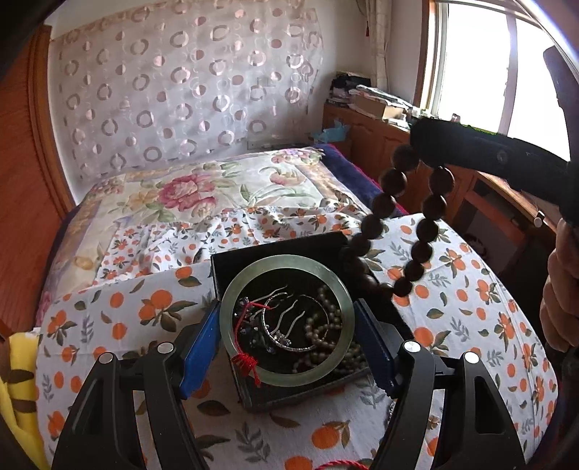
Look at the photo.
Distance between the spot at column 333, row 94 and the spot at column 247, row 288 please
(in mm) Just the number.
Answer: 2181
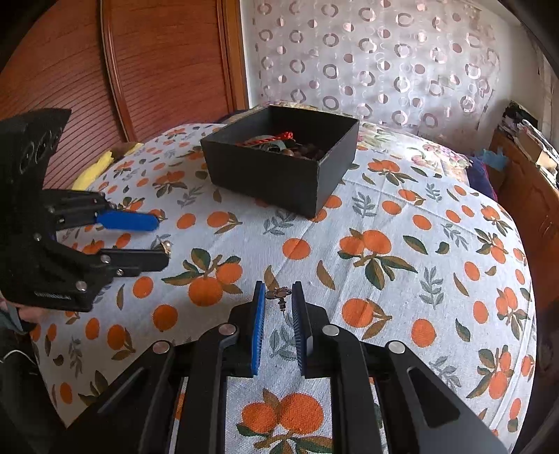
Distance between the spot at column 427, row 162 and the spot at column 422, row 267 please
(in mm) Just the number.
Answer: 932
